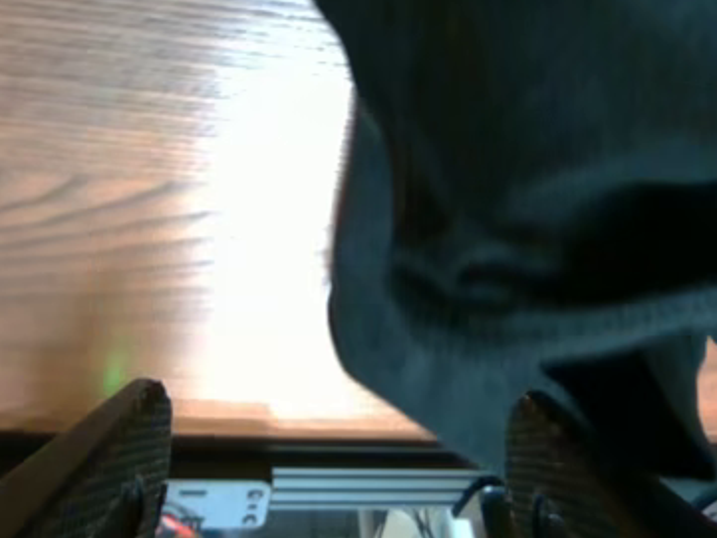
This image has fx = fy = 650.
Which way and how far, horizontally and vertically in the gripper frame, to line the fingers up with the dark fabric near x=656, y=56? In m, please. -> right: 0.058 m; up: 0.042 m
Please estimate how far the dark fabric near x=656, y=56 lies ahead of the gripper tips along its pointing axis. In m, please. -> 0.047 m
